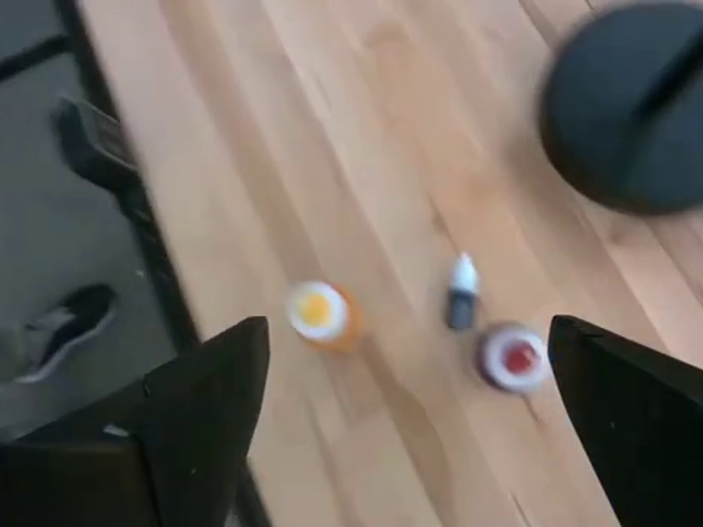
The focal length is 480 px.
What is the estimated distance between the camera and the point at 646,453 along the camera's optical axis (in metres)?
0.079

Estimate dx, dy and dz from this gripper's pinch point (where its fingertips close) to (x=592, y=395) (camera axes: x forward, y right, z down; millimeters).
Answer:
(-14, 33, 9)

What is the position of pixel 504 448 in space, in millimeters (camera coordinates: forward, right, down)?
(293, 96, 116)

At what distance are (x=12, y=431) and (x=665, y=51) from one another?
1526 millimetres

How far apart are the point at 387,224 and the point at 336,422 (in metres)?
0.137

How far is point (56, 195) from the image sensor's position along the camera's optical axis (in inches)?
53.86

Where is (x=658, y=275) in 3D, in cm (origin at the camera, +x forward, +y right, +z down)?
(30.0, 20.1, 0.8)

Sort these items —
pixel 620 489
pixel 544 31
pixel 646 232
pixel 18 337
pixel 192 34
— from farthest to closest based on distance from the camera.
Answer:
1. pixel 18 337
2. pixel 192 34
3. pixel 544 31
4. pixel 646 232
5. pixel 620 489

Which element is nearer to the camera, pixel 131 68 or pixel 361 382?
pixel 361 382

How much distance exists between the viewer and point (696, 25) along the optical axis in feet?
0.995

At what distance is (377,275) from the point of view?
32.8cm

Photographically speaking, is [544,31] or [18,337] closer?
[544,31]

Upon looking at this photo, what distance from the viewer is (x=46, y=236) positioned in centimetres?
134.6

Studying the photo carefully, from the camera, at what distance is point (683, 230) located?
0.997 feet

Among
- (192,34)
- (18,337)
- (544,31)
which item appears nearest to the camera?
(544,31)

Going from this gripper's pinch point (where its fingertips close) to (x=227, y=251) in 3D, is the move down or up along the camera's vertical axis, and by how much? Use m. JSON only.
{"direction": "up", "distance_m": 0.027}

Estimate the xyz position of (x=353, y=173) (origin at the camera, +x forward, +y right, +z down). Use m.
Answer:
(0.346, 0.002, -0.065)

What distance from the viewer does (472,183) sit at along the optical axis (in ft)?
1.088

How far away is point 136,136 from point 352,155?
171 mm

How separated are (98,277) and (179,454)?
1388 millimetres

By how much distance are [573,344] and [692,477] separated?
37mm

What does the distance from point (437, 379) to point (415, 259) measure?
0.266ft

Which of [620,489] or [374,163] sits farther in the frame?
[374,163]

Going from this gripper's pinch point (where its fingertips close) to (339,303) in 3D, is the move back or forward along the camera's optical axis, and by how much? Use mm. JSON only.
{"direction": "forward", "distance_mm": 124}

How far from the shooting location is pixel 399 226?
0.333m

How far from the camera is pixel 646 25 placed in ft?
1.012

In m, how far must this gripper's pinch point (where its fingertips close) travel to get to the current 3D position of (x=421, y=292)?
0.215
